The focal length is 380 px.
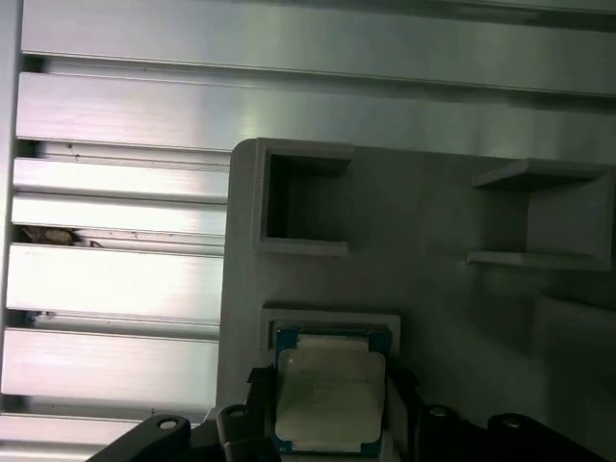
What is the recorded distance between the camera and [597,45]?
17.8 cm

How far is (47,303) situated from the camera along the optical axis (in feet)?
0.57

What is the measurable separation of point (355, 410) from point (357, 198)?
0.286 feet

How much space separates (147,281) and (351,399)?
104 mm

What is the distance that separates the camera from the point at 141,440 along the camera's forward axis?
92 mm

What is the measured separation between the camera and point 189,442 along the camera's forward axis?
3.87 inches

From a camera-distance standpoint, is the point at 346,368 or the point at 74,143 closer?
the point at 346,368

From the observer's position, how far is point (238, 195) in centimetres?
16.9

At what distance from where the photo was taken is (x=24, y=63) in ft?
0.57

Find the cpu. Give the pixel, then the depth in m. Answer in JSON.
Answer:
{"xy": [326, 391], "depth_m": 0.144}

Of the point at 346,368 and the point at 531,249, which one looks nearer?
the point at 346,368

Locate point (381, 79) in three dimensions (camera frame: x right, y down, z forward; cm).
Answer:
(3.4, -7.3, 17.7)

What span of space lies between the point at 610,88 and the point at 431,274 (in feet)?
0.41

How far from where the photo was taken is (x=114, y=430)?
0.17 meters

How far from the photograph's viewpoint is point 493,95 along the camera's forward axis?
17.8cm

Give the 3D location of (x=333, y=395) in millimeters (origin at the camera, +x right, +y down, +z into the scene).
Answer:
(10, 61, 145)

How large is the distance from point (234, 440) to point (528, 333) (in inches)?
5.65
